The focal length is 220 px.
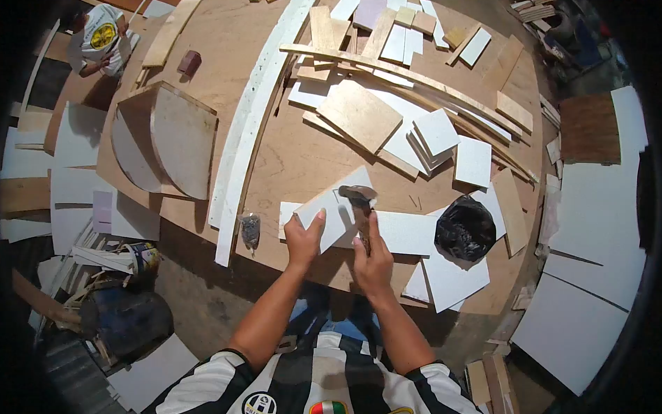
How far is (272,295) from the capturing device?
380mm

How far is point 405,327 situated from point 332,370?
0.534 ft

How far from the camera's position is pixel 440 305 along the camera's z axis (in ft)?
1.837

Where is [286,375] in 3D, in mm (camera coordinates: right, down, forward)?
(-72, 278, 265)

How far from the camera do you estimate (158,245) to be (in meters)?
1.544

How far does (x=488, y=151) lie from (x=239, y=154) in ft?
2.617

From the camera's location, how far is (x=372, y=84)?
1.805ft

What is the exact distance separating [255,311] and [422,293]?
498mm

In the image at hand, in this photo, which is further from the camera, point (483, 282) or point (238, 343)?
point (483, 282)

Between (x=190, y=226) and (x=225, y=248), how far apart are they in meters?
0.204

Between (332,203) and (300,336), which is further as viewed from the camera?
(300,336)

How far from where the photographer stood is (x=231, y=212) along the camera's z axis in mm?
620

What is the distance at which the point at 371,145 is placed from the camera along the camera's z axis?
57.2 centimetres

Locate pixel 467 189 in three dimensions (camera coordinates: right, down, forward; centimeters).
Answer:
(42.4, -5.1, 56.5)

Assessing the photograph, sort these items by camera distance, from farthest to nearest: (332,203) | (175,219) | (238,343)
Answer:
(175,219) > (332,203) > (238,343)

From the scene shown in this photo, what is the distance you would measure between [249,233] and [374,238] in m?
0.406

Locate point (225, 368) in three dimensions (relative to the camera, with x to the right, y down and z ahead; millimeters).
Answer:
(-166, 259, 238)

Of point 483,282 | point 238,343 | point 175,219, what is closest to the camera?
point 238,343

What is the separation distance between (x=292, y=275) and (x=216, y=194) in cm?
43.2

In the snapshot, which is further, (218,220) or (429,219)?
(218,220)

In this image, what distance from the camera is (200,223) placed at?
0.679 m

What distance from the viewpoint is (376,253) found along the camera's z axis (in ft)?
1.287

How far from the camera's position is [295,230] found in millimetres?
425
